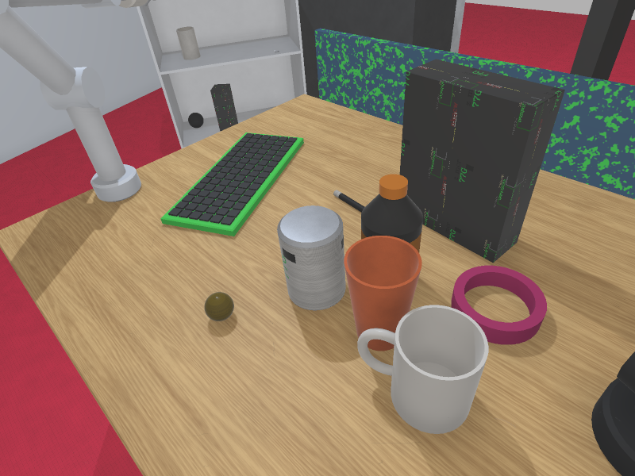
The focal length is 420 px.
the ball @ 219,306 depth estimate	485 mm
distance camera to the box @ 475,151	487 mm
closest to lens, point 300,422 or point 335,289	point 300,422
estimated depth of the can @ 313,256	446 mm
